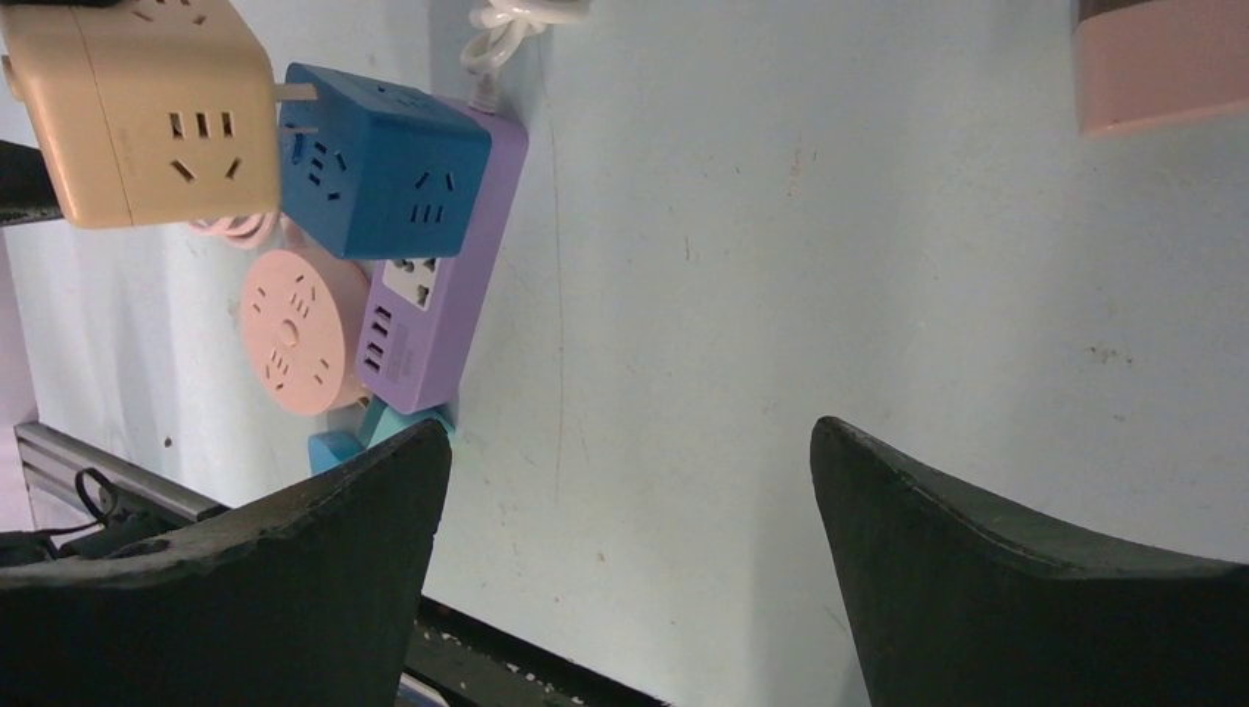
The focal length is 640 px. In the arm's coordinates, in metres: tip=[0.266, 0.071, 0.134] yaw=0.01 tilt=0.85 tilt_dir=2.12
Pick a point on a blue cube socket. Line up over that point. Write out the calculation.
Blue cube socket: pixel (383, 153)
Spot straight below the gripper: (790, 346)
Gap right in the picture ≈ -0.129 m
Gap up in the picture ≈ 0.076 m
Picture right, in the arm's axes = (cos(yaw), sin(yaw)) = (cos(0.01), sin(0.01)) = (1.000, 0.010)
Picture up, in the arm's axes = (-sin(yaw), cos(yaw)) = (-0.010, 1.000)
Move = gap right * picture right + gap up * picture up = -0.129 * (1.000, 0.010) + 0.076 * (-0.010, 1.000) = (-0.130, 0.075) m
Target = tip + move = (0.266, 0.071) + (-0.130, 0.075) = (0.136, 0.146) m
Distance to move = sqrt((-0.130)^2 + 0.075^2) = 0.150 m
Already lined up (within 0.02 m)? 0.150 >= 0.02, so no
